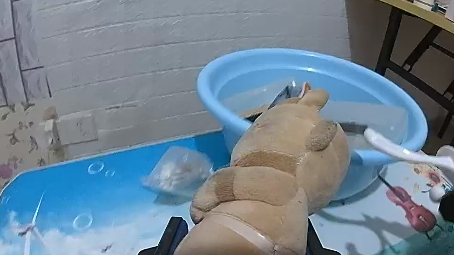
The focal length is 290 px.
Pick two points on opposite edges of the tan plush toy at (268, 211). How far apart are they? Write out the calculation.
Physical span ≈ 4.3 cm
Edges: (202, 184), (307, 228)
Apparent span = √((307 - 202)² + (228 - 184)²) = 114 px
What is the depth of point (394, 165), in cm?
35.3
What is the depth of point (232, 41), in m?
0.769
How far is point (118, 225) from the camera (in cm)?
25.1
